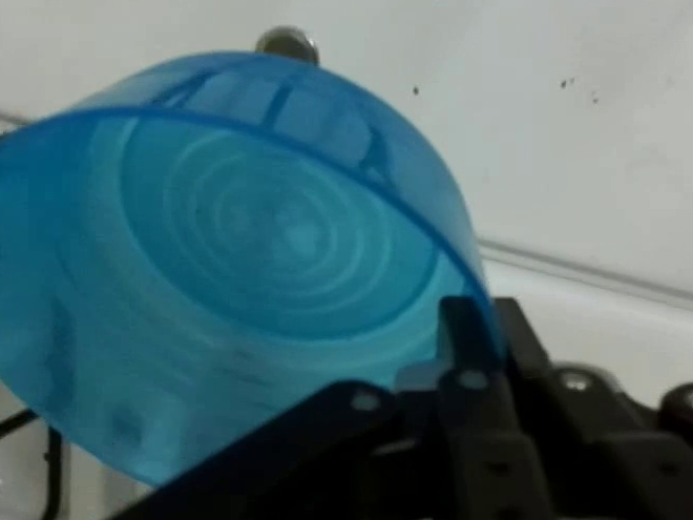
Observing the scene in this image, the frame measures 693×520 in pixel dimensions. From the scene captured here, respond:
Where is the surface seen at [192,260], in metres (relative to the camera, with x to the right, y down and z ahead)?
(-0.043, 0.000, 0.212)

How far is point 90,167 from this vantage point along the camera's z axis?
0.635ft

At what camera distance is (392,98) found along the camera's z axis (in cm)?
26.6

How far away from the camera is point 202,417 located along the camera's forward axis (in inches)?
8.14

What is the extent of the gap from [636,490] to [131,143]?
0.148m

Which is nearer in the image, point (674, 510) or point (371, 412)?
point (674, 510)

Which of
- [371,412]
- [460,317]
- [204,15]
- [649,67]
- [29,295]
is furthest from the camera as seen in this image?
[204,15]

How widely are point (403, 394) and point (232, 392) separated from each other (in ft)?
0.299

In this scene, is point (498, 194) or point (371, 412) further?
point (498, 194)

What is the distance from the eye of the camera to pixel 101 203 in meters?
0.199

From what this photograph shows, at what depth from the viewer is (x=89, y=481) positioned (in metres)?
0.375

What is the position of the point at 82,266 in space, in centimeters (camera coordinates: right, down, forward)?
(-6.9, 0.2, 20.0)

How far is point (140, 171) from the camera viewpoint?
7.86 inches

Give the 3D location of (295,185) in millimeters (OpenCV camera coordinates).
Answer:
(-13, -19, 201)

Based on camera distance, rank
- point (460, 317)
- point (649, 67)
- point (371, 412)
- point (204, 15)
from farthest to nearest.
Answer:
point (204, 15) > point (649, 67) > point (460, 317) > point (371, 412)

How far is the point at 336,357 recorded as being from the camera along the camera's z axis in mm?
214

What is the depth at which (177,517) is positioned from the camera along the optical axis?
0.093 meters

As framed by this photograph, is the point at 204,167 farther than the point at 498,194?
No

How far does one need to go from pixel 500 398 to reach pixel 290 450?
0.119 ft

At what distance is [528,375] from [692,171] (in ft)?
0.500

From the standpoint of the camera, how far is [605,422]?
113mm
